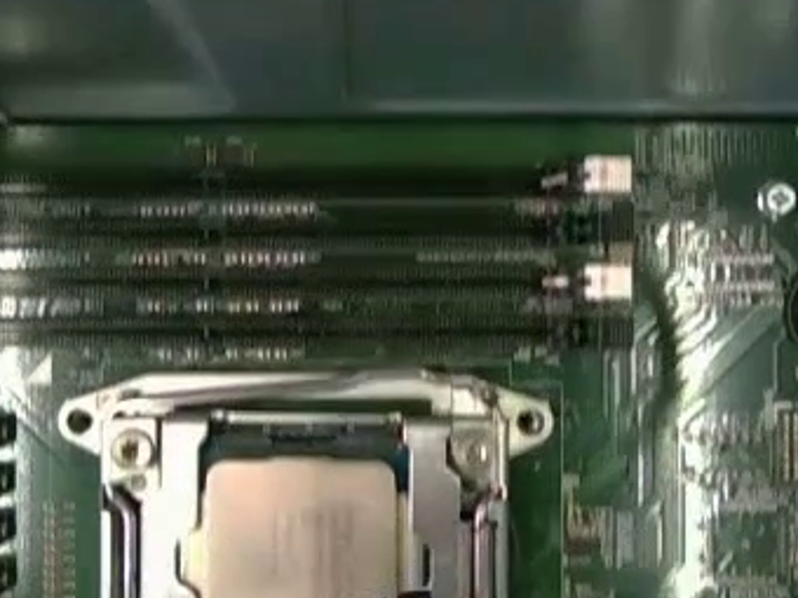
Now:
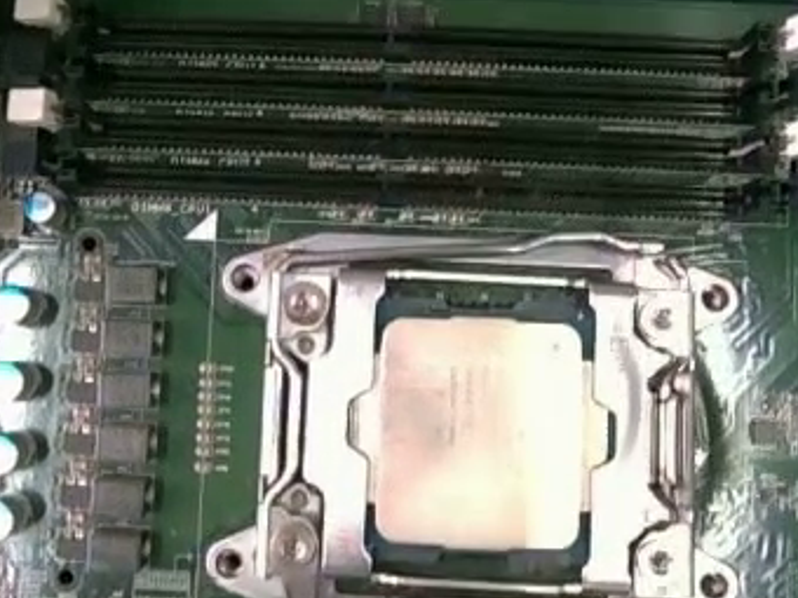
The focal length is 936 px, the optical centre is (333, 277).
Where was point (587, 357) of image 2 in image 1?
[402, 490]
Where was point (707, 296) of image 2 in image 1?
[524, 420]
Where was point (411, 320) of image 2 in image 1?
[233, 460]
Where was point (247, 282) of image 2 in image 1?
[83, 423]
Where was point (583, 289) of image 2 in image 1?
[398, 423]
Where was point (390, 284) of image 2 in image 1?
[214, 426]
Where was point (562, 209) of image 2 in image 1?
[382, 339]
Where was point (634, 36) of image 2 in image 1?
[448, 167]
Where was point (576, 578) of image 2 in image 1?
out of view
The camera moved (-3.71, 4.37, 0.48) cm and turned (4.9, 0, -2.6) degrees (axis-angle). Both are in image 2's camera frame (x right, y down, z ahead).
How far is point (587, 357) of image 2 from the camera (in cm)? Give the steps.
Same point in image 1: (402, 490)
Lens distortion: small
With the camera's turn undone = (402, 490) rotated by (-4.9, 0, 2.6) degrees = (392, 579)
Parallax in y = 579 - 357 = 222 px
Pixels from centre = 579 - 277 = 302 px
Depth = (focal length · move down - pixels from centre · move ahead) / parallax = (936 · 4.37 - 302 · 0.48) / 222 = (4090.32 - 144.96) / 222 = 3945.36 / 222 = 17.8 cm
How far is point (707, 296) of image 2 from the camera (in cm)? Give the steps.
Same point in image 1: (524, 420)
Lens distortion: small
With the camera's turn undone = (524, 420) rotated by (-4.9, 0, 2.6) degrees = (519, 512)
Parallax in y = 512 - 296 = 216 px
Pixels from centre = 512 - 277 = 235 px
Depth = (focal length · move down - pixels from centre · move ahead) / parallax = (936 · 4.37 - 235 · 0.48) / 216 = (4090.32 - 112.8) / 216 = 3977.52 / 216 = 18.4 cm
